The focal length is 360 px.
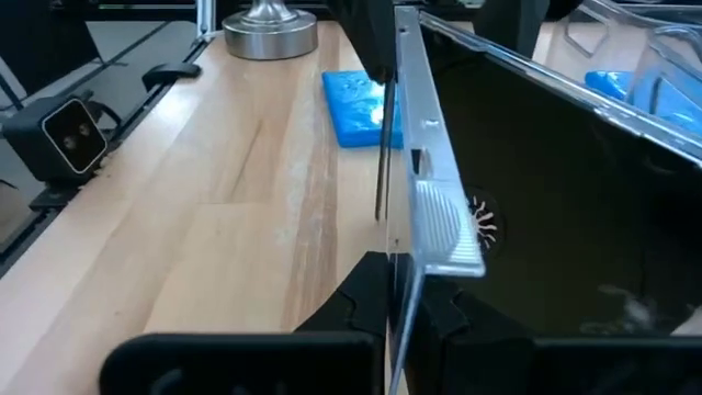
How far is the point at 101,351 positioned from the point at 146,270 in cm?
4.8

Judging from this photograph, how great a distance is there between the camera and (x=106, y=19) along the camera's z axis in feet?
1.946

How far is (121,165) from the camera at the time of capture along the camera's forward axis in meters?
0.283

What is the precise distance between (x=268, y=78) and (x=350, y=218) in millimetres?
251

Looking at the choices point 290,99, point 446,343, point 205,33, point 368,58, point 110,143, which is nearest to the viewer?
point 446,343

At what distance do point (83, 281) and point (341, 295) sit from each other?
0.196m

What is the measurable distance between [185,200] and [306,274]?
0.367 feet

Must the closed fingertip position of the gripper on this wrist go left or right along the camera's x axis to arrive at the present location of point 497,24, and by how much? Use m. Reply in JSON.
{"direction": "right", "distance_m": 0.058}

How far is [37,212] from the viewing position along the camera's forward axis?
0.795 ft

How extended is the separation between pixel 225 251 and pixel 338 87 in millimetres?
215

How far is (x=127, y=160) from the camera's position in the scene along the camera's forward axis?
0.287 metres

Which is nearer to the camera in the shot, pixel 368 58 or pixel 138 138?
pixel 368 58

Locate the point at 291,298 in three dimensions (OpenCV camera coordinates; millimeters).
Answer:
(-33, 53, 189)

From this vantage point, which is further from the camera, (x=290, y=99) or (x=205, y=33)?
(x=205, y=33)

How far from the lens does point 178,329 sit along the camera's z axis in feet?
0.576

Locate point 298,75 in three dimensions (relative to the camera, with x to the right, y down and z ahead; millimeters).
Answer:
(-64, -146, 417)

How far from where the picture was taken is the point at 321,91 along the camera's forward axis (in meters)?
0.383

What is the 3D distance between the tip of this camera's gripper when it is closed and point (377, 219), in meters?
0.123

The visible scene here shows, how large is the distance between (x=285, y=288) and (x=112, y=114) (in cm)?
26.5

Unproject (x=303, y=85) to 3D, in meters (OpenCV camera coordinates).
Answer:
(-0.056, -0.127, 0.396)

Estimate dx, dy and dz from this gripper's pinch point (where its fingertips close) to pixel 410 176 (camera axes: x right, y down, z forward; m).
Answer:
(0.001, -0.023, -0.036)

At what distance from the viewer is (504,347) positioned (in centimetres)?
4.2

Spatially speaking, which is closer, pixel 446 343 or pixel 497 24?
pixel 446 343

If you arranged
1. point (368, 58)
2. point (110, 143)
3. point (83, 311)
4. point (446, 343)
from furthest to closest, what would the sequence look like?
point (110, 143), point (83, 311), point (368, 58), point (446, 343)

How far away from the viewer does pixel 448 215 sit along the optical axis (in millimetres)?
63

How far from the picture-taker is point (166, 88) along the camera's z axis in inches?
15.55

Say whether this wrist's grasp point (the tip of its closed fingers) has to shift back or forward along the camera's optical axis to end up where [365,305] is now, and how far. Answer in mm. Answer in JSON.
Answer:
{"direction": "back", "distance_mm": 41}
